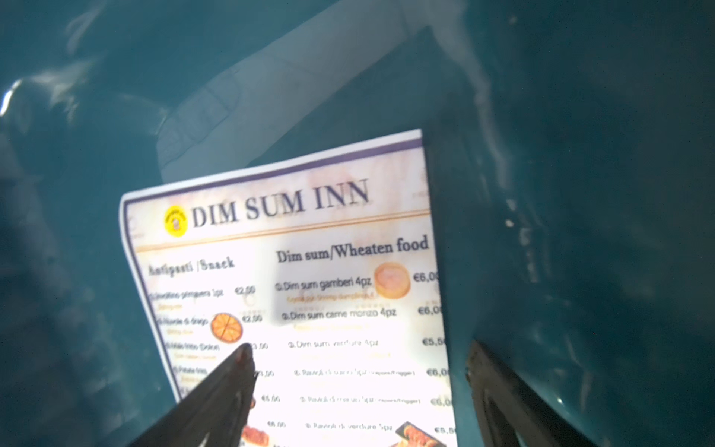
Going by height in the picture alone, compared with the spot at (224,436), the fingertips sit higher.
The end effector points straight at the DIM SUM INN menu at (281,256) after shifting 0.032 meters to the left and 0.029 meters up.
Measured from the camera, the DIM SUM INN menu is 0.101 meters away.
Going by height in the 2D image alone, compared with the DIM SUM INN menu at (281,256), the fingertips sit lower.
